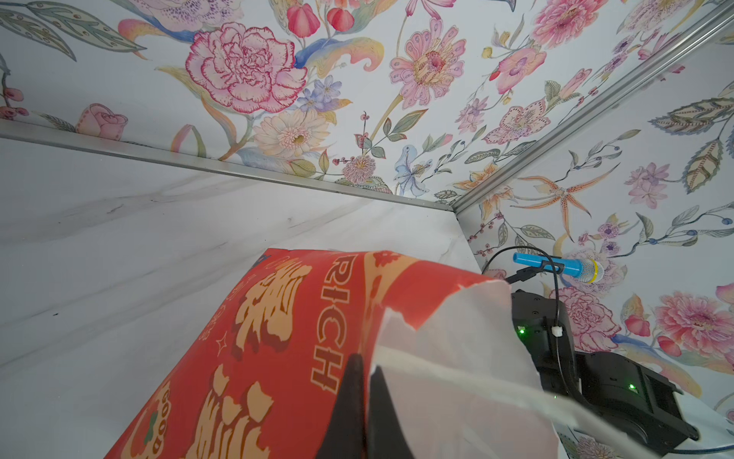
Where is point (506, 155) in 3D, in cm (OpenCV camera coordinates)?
(43.2, -19.4, 77.6)

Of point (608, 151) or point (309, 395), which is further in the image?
point (608, 151)

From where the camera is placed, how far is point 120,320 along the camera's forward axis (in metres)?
0.286

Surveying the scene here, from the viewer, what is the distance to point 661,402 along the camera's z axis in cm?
25.7

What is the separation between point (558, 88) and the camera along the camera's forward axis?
23.51 inches

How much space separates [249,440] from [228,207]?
0.379m

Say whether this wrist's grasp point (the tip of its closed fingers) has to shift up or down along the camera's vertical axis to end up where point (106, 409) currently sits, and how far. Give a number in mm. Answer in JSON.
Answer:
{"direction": "down", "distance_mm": 119}

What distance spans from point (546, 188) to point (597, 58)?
12.21 inches

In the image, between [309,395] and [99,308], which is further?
[99,308]

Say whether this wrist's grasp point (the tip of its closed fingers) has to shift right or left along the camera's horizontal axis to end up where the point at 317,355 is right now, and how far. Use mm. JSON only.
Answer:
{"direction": "left", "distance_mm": 19}

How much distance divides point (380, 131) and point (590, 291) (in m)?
0.660

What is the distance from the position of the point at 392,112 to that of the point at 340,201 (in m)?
0.206

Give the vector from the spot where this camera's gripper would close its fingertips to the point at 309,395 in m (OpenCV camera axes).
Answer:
(-0.020, 0.010, 0.001)

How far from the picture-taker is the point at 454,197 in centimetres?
92.2

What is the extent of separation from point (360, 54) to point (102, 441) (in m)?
0.528

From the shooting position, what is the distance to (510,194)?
82.7 centimetres

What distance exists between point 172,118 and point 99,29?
0.116m

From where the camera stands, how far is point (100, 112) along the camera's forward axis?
35.2 centimetres

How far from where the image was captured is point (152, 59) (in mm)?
324

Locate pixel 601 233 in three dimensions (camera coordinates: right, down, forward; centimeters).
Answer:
(60.4, 2.4, 65.1)

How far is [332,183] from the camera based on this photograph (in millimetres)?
617

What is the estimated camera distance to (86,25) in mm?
280

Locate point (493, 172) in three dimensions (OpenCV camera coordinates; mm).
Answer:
(427, -158, 846)

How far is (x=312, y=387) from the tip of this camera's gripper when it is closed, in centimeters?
2.1

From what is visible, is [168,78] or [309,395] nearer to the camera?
[309,395]

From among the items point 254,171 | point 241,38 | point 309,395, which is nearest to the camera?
point 309,395

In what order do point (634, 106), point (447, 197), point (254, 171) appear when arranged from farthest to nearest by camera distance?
point (447, 197) > point (634, 106) > point (254, 171)
